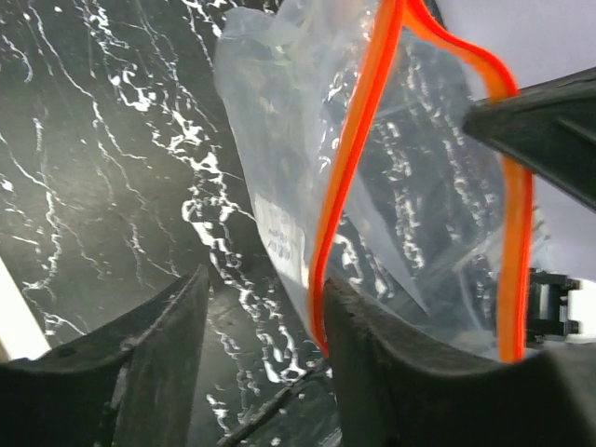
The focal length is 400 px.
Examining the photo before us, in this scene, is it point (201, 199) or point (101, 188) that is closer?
point (101, 188)

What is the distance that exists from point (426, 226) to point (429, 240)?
0.79 inches

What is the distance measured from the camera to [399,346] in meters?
0.08

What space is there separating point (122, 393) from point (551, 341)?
50.0cm

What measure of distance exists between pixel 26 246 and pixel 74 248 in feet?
0.11

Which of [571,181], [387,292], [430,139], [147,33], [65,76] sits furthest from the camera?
[430,139]

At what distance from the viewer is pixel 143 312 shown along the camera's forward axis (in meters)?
0.10

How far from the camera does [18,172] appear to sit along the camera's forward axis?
0.30 m

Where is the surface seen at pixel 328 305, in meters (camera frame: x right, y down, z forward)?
(0.009, 0.026, 0.126)

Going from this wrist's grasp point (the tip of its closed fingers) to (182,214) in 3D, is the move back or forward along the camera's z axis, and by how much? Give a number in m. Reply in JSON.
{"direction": "forward", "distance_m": 0.223}

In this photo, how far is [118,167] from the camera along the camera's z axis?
34.4 cm

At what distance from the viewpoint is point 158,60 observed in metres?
0.38

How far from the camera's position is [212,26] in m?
0.42

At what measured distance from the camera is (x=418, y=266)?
548mm

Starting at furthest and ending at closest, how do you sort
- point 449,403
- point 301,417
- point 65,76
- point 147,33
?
point 301,417 > point 147,33 > point 65,76 > point 449,403

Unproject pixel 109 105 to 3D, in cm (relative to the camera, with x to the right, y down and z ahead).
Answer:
(-16.8, -10.5, 34.6)

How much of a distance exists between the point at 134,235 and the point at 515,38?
2.061 ft

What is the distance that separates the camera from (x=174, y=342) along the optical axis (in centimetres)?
9.6

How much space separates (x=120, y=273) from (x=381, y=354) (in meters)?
0.31

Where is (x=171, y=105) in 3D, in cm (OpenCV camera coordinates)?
(-12.2, -11.4, 38.0)

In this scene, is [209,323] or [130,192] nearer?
[130,192]

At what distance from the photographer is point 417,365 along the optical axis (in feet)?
0.21

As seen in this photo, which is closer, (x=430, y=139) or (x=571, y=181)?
(x=571, y=181)

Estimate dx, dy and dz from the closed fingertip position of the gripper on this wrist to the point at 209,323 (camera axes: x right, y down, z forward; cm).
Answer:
(-7.0, 7.4, 22.4)

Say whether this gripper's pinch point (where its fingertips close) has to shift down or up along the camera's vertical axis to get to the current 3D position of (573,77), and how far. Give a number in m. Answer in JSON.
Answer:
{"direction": "up", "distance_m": 0.086}

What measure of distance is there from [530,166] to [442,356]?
15.2 cm

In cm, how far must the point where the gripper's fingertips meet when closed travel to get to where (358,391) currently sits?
6.8
